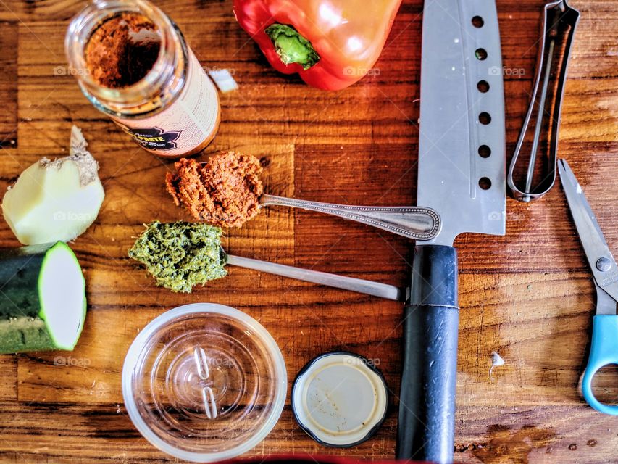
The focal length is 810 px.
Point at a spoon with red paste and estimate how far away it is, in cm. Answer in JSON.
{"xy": [246, 197], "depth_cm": 45.7}
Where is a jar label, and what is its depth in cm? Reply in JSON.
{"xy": [180, 118], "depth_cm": 41.3}
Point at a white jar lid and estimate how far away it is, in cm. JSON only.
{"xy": [340, 399], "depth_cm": 45.0}
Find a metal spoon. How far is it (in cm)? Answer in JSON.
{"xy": [369, 215], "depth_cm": 45.1}
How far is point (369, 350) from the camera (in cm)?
46.1
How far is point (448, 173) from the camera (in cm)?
45.0
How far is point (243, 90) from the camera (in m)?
0.470
